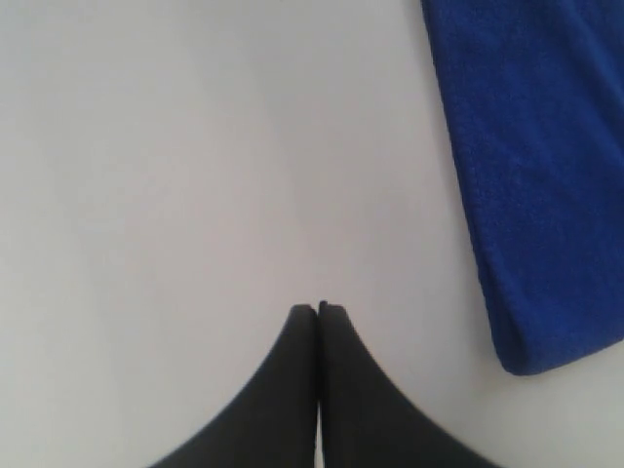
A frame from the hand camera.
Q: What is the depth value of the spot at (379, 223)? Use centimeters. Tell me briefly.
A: The spot at (379, 223) is at a depth of 21.2 centimeters.
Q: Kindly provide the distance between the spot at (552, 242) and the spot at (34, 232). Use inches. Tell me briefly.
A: The distance separating the spot at (552, 242) and the spot at (34, 232) is roughly 9.0 inches.
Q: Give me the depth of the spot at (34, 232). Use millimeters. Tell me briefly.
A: The distance from the camera to the spot at (34, 232) is 169 millimeters.
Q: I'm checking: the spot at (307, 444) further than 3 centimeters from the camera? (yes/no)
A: yes
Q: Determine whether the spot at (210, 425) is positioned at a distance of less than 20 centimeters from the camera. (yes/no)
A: yes
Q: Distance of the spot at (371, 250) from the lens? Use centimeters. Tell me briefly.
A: Along the camera's viewing axis, the spot at (371, 250) is 21.0 centimeters out.
